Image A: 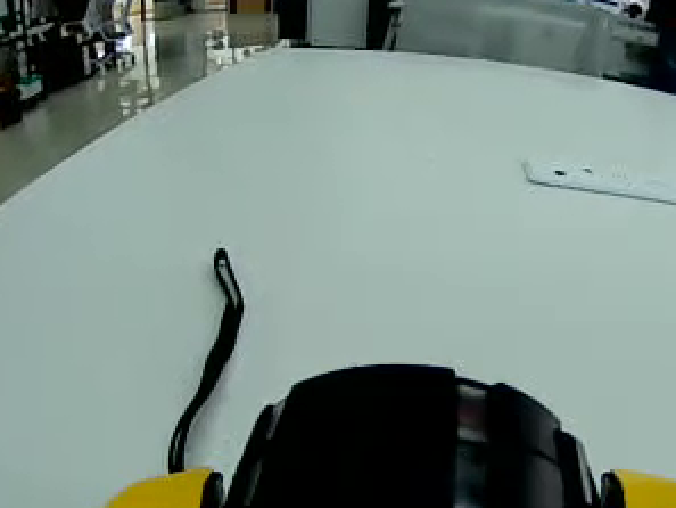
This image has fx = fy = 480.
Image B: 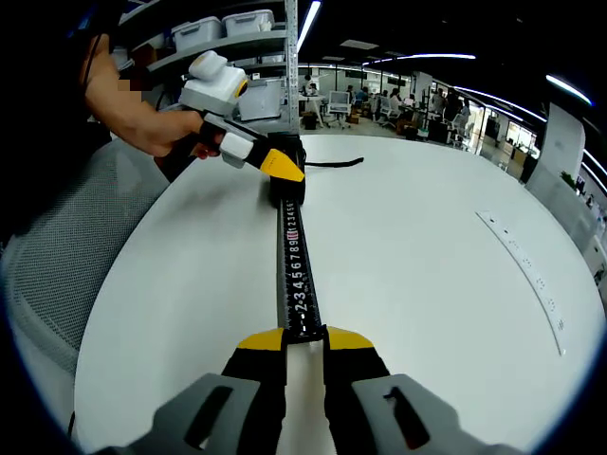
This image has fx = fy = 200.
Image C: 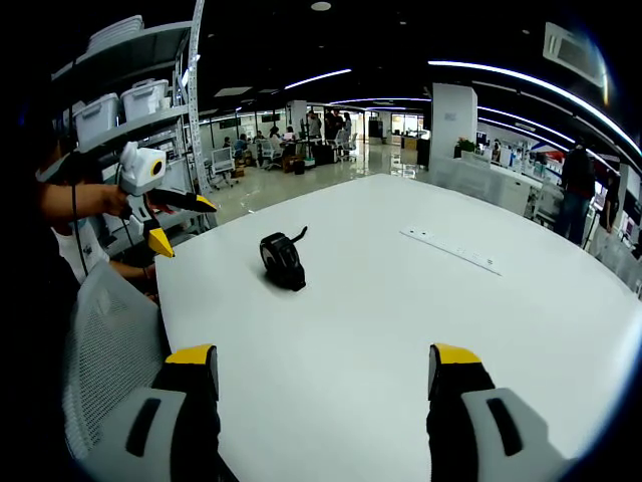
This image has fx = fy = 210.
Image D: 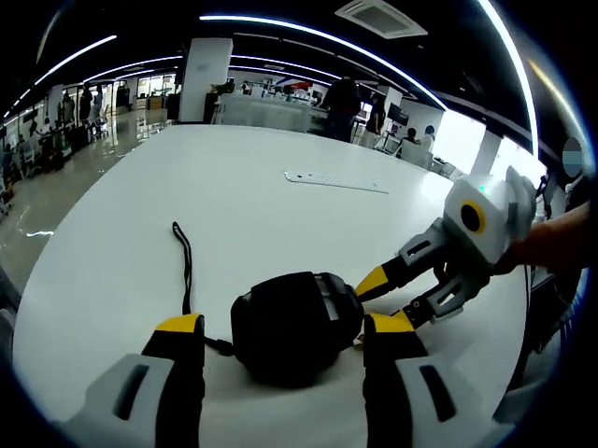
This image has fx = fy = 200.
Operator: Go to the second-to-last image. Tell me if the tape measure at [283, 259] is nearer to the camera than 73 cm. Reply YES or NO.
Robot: YES
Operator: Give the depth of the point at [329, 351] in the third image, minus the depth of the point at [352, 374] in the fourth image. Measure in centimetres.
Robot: 13.5 cm
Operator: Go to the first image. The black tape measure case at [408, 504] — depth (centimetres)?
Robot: 7.1 cm
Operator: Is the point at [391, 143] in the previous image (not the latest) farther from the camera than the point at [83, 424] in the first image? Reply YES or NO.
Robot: YES
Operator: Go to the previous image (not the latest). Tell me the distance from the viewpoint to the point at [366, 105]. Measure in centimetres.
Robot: 506.5 cm
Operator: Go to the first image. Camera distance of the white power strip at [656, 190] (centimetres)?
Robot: 36.3 cm
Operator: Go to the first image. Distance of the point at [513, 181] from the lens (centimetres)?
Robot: 37.0 cm
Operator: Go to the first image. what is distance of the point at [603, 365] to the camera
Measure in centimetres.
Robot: 19.6 cm
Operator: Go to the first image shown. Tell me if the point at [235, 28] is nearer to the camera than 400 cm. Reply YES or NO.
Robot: NO
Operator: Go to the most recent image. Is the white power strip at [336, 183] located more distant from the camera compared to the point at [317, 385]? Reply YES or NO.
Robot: YES
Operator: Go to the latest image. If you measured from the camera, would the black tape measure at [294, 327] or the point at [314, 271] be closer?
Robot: The black tape measure at [294, 327]
